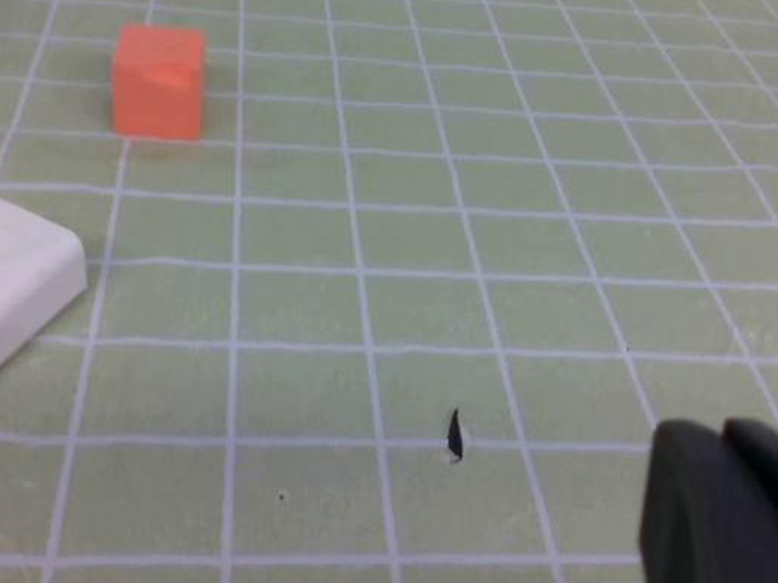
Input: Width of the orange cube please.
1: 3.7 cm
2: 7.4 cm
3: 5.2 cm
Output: 1
